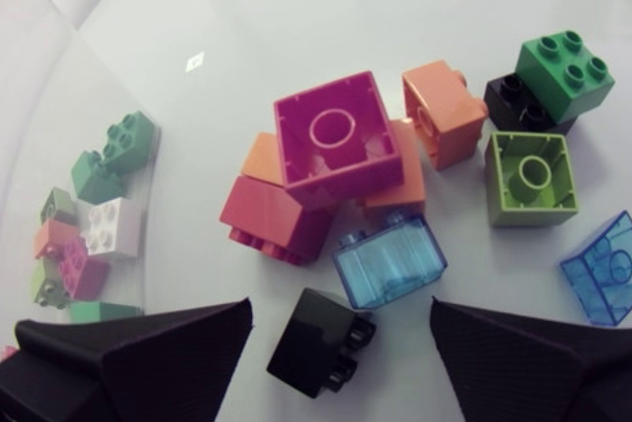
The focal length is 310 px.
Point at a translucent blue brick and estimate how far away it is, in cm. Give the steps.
Pixel: (388, 263)
Edge pixels: (342, 284), (434, 238)
Apparent size = √((434 − 342)² + (284 − 238)²) = 103 px
Real size ≈ 3.2 cm
Distance = focal length × real size / apparent size = 310 × 3.2 / 103 = 9.6 cm
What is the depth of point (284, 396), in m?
0.119
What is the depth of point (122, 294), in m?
0.133
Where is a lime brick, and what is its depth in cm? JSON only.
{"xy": [531, 178], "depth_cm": 10.6}
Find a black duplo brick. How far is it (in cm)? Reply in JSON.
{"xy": [323, 342], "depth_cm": 9.1}
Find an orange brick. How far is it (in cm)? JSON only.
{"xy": [444, 110], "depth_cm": 10.1}
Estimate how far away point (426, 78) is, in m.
0.106
